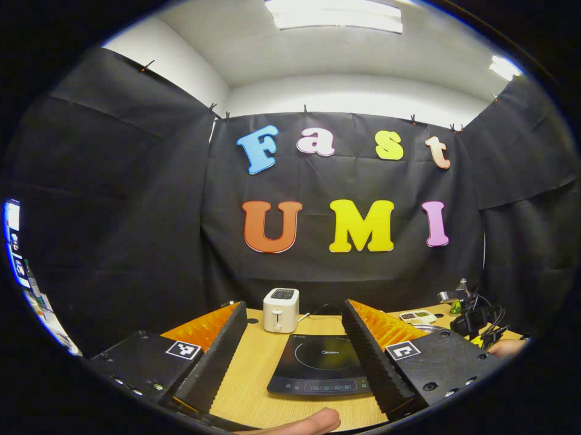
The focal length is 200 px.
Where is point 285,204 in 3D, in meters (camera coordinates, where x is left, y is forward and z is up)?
(0.023, 0.976, 0.075)

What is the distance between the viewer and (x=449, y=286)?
71.0cm

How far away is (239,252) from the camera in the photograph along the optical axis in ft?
3.09

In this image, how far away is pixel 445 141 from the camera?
908 mm

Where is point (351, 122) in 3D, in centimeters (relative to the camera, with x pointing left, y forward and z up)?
(-38.2, 104.9, 69.2)

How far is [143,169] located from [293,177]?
0.74 m

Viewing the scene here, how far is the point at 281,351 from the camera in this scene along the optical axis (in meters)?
0.45

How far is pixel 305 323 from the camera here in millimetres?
693

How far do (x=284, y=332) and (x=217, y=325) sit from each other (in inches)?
23.66

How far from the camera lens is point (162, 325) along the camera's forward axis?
0.58 meters

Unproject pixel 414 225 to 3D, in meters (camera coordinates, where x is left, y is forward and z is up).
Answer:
(-0.650, 0.869, -0.044)

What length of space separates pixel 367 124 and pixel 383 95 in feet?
2.97

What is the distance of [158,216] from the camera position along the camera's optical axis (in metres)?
0.70

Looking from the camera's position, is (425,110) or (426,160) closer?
(426,160)

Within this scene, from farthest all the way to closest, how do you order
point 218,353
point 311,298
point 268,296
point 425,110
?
point 425,110 > point 311,298 > point 268,296 > point 218,353

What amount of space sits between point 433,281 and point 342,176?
0.82 m

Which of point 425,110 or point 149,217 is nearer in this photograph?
point 149,217

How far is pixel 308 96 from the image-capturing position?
152.7 cm

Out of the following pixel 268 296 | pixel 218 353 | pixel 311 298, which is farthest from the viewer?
pixel 311 298

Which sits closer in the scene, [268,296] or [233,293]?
[268,296]

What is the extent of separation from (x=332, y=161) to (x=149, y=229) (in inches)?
38.24

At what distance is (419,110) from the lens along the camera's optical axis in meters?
1.20

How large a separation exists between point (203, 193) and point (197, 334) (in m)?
1.04
